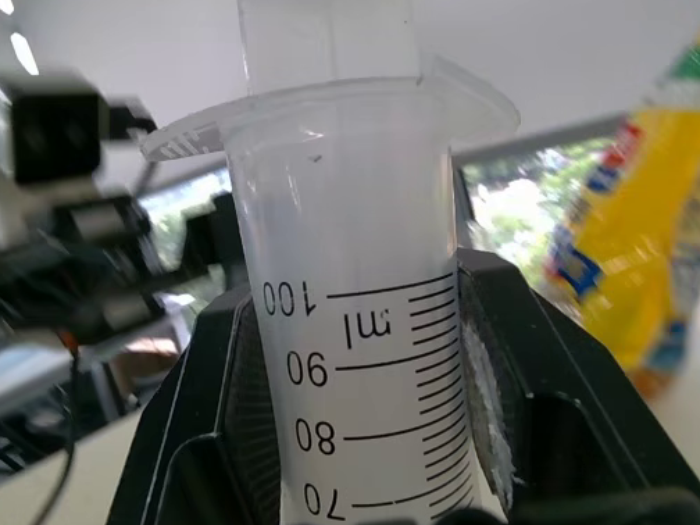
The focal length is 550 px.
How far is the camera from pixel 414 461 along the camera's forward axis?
8.2cm

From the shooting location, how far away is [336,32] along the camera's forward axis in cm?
7.7

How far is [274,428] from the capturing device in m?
0.084

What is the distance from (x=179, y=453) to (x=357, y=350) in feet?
0.092

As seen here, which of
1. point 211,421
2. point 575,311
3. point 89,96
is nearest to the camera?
point 211,421

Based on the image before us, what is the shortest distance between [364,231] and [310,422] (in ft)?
0.097

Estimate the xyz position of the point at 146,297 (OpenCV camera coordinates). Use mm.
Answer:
(-86, 15, 225)

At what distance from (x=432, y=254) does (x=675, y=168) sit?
288 mm

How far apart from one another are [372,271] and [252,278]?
0.065ft

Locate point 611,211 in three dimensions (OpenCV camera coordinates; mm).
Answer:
(158, -31, 344)

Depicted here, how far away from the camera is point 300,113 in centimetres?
7.6

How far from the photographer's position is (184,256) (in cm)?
23.3

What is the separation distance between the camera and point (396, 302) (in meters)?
0.077

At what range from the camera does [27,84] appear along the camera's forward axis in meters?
0.199

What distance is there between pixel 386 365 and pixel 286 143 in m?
0.034

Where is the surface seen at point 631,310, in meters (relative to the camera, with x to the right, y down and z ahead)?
(0.160, 0.027, 0.325)

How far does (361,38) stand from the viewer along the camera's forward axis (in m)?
0.077

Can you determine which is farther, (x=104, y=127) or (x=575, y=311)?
(x=575, y=311)

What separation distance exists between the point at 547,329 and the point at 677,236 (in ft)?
0.950

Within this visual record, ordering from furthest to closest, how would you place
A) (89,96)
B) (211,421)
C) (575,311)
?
(575,311)
(89,96)
(211,421)

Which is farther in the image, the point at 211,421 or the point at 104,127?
the point at 104,127

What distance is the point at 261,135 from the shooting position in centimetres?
7.8

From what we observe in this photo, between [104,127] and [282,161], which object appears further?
[104,127]
